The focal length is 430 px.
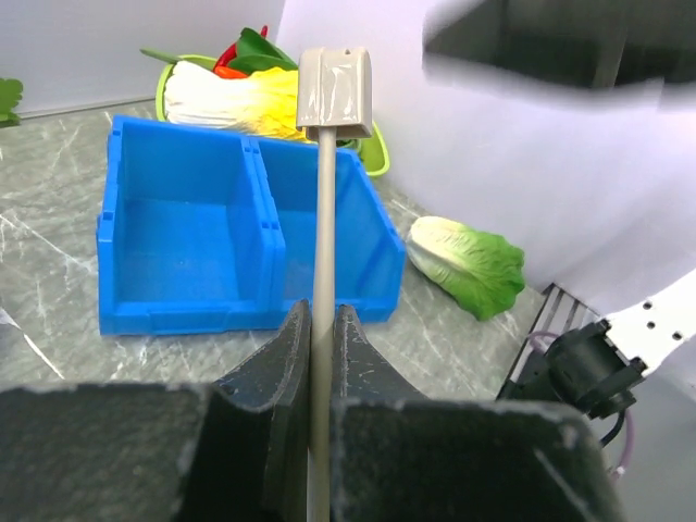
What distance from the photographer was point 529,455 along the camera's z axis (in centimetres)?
3.1

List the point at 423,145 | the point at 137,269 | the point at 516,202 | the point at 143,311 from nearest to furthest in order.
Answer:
1. the point at 143,311
2. the point at 137,269
3. the point at 516,202
4. the point at 423,145

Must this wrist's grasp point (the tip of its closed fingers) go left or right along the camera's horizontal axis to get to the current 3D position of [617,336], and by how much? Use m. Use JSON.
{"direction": "right", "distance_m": 0.274}

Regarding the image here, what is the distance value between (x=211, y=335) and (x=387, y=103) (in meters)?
0.538

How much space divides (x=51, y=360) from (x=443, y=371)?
1.362ft

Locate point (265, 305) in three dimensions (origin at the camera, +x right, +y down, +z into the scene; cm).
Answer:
(-8.1, 4.2, 42.9)

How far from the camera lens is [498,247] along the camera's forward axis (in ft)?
1.930

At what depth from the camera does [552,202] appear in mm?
687

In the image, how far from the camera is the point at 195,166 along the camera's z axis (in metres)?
0.537

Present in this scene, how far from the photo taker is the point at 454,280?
59.6cm

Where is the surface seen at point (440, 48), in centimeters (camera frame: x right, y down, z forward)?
(3.2, -7.3, 14.4)

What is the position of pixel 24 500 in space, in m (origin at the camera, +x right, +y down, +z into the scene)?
(-0.022, 0.017, 0.029)

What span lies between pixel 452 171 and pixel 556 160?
0.560 feet

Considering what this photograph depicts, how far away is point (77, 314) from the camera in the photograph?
41.7cm

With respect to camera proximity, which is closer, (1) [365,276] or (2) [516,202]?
(1) [365,276]

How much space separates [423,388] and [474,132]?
442mm

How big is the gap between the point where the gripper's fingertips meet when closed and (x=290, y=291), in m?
0.386

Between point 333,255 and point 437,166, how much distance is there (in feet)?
2.255

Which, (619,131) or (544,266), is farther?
(544,266)

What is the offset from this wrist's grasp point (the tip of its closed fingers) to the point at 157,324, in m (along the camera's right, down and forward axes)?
(-0.172, 0.040, 0.250)

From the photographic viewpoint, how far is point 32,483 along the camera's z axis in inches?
1.18

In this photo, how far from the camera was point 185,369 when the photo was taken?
41.7 centimetres

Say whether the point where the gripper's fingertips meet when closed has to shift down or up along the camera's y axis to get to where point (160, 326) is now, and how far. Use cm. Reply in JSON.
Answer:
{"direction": "down", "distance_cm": 4.2}

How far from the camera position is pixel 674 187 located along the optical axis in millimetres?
586

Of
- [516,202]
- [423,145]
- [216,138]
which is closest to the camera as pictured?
[216,138]

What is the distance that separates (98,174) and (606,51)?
0.607 m

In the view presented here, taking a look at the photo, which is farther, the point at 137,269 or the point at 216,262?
the point at 216,262
